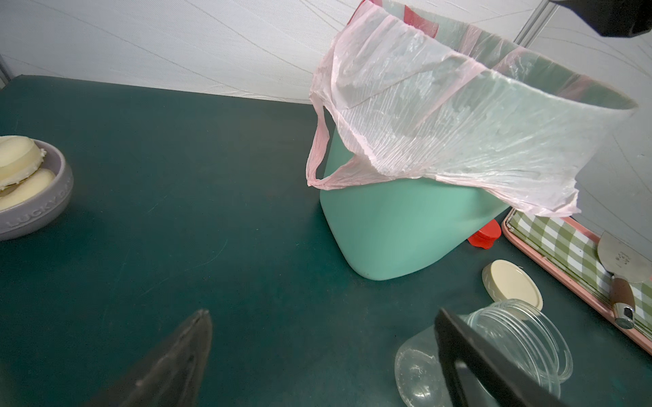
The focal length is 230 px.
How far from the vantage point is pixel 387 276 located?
1.006 ft

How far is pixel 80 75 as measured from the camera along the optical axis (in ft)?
1.454

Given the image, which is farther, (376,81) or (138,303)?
(138,303)

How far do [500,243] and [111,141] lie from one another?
703 millimetres

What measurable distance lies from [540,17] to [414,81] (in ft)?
2.700

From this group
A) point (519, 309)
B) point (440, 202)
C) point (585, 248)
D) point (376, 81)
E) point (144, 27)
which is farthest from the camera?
point (585, 248)

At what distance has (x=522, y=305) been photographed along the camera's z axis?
0.271 m

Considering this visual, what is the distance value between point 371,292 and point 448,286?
0.127 meters

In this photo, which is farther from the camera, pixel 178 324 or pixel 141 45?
pixel 141 45

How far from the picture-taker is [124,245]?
0.893ft

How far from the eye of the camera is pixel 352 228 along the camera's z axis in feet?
0.935

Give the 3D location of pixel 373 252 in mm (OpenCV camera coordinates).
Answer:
(61, 63, 274)

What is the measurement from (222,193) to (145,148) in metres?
0.156

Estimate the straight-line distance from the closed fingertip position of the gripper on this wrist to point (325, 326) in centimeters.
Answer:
19.5

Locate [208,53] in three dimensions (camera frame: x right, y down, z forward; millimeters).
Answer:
(-239, -282, 480)

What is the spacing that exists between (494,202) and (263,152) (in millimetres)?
366

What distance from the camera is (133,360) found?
21.0 centimetres

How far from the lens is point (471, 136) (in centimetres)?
14.6

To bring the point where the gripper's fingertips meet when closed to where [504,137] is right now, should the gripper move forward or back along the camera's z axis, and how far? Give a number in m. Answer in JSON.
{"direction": "forward", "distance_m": 0.048}

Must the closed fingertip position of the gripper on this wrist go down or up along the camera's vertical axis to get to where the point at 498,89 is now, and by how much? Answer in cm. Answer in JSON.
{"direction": "up", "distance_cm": 10.7}

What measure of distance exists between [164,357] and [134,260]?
0.847ft

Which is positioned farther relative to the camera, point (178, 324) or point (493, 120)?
point (178, 324)

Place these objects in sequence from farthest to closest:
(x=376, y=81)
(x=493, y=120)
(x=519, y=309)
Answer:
(x=519, y=309), (x=376, y=81), (x=493, y=120)

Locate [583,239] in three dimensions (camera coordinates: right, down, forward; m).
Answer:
(0.553, 0.086, 0.483)

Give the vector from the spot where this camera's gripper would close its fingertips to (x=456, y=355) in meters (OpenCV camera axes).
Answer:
(0.049, 0.004, -0.012)

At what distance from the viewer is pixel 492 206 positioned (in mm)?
207

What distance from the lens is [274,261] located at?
0.997ft
